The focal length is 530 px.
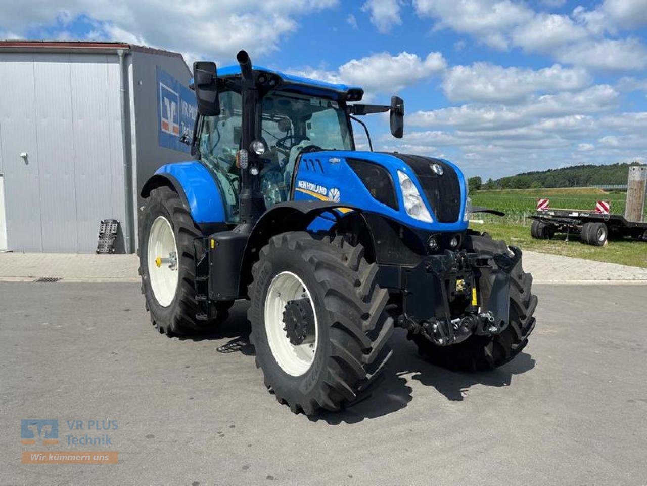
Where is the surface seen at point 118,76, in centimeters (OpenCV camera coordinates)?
(-456, -369, 1168)

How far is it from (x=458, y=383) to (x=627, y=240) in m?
16.1

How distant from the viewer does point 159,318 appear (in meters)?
5.61

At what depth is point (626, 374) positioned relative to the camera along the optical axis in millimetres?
4883

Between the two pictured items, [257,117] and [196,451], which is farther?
[257,117]

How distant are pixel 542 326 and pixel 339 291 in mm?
4245

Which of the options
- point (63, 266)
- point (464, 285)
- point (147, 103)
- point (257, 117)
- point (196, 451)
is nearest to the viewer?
point (196, 451)

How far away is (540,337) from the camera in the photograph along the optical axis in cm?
607

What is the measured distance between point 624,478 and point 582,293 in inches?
254

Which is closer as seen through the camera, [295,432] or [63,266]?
[295,432]

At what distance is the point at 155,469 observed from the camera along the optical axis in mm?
2975

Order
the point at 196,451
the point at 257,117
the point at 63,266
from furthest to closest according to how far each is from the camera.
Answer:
the point at 63,266 → the point at 257,117 → the point at 196,451

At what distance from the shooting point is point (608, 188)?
65.1 m

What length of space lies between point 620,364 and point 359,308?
11.0 ft

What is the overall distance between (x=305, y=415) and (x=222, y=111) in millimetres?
3121

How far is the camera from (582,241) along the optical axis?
16562 mm

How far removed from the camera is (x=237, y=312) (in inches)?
268

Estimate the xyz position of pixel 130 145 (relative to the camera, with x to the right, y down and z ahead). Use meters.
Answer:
(-4.39, -2.23, 11.98)

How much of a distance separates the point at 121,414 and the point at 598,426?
11.0ft

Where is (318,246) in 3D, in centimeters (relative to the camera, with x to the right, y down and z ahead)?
(-4, 3, 362)

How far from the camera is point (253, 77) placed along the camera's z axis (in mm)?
4598

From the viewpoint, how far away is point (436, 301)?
11.9 feet
